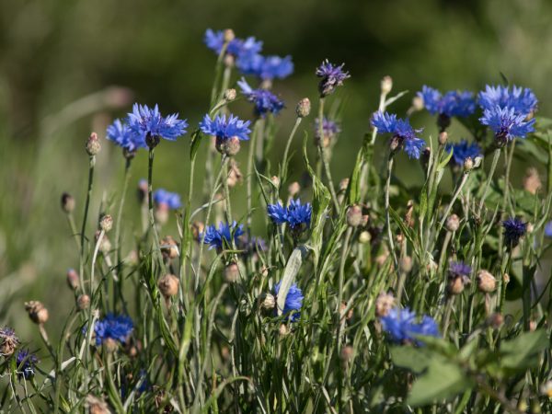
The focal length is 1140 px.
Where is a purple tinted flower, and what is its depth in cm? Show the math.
Pixel: (155, 123)
Edge pixels: (128, 118), (185, 130)
Apparent span = √((185 − 128)² + (130 − 118)²) = 58 px
Physical span ≈ 3.8 cm
Distance from the camera = focal length × physical span / apparent span = 1140 × 3.8 / 58 = 74.7 cm
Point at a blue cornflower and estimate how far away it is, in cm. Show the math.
Pixel: (509, 98)
Edge pixels: (478, 95), (537, 102)
Apparent span = √((537 − 478)² + (102 − 95)²) = 59 px
Physical span ≈ 4.3 cm
Distance from the camera = focal length × physical span / apparent span = 1140 × 4.3 / 59 = 83.1 cm
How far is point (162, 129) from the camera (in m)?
0.73
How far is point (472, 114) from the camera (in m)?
0.89
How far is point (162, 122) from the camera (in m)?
0.73
